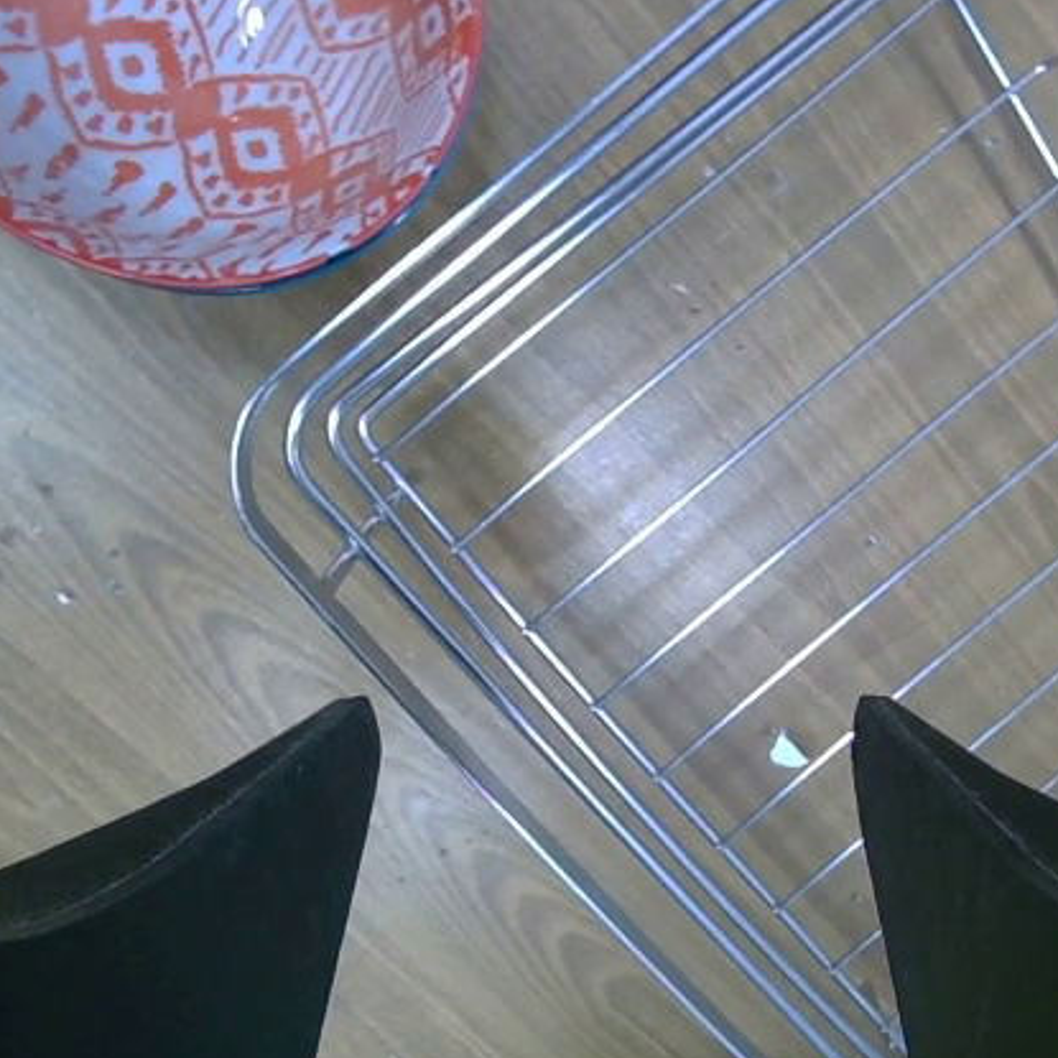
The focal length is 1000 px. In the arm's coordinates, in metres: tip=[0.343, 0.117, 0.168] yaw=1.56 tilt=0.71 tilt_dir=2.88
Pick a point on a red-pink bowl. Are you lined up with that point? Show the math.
Red-pink bowl: pixel (195, 131)
Where the gripper would land if lowered vertically: (522, 564)
Error right in the picture ~ -0.075 m
Error up in the picture ~ 0.110 m
Picture right, in the arm's axes = (cos(yaw), sin(yaw)) = (cos(1.56), sin(1.56)) = (0.011, 1.000)
Picture up, in the arm's axes = (-sin(yaw), cos(yaw)) = (-1.000, 0.011)
Move = error right * picture right + error up * picture up = -0.075 * (0.011, 1.000) + 0.110 * (-1.000, 0.011) = (-0.111, -0.074) m
New position = tip + move = (0.343, 0.117) + (-0.111, -0.074) = (0.232, 0.043) m
Length of the move = sqrt((-0.111)**2 + (-0.074)**2) = 0.133 m
Lined up (within 0.02 m)? 0.133 >= 0.02, so no
